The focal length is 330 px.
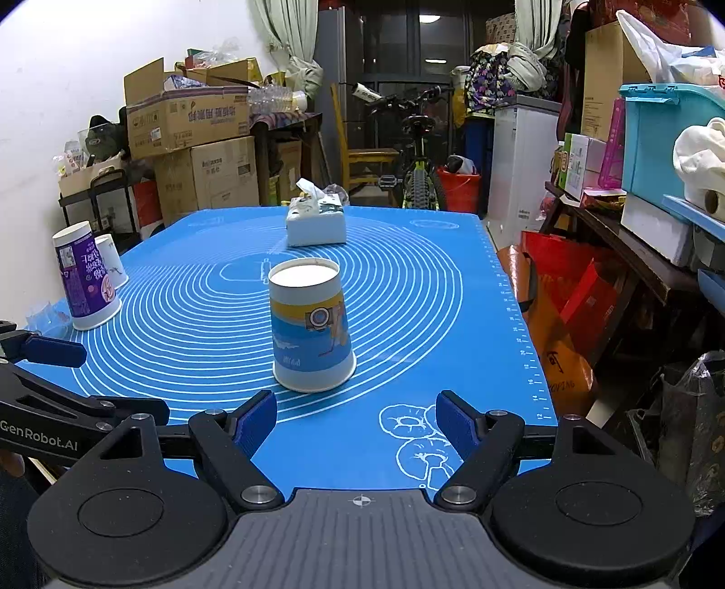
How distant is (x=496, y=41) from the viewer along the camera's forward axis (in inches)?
69.66

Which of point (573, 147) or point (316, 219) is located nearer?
point (316, 219)

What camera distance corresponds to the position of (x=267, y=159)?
143.5 centimetres

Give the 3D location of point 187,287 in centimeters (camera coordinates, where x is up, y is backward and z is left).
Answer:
(4.2, -41.4, 23.2)

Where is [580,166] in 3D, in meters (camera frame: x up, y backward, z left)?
(0.467, -0.808, -0.675)

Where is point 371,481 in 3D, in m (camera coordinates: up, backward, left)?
(-0.099, -0.190, -0.007)

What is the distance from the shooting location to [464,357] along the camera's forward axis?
11.36 inches

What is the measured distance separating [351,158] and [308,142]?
0.334 metres

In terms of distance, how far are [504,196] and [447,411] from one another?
65.78 inches

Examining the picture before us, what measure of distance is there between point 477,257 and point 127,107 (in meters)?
1.331

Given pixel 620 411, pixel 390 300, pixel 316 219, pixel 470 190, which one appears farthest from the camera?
pixel 470 190

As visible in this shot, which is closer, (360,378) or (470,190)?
(360,378)

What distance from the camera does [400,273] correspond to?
429 millimetres

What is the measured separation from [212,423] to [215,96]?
138.5cm

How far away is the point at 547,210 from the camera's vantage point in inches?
48.01

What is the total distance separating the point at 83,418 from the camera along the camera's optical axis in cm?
9.0

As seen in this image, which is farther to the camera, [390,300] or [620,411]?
[620,411]

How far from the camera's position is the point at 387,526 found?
50mm

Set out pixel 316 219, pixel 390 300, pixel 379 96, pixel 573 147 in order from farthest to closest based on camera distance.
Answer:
1. pixel 379 96
2. pixel 573 147
3. pixel 316 219
4. pixel 390 300

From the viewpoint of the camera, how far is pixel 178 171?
105.6cm

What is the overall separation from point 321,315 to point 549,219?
121.9cm

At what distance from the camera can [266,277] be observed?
16.89 inches

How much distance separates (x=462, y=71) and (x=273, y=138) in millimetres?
1674
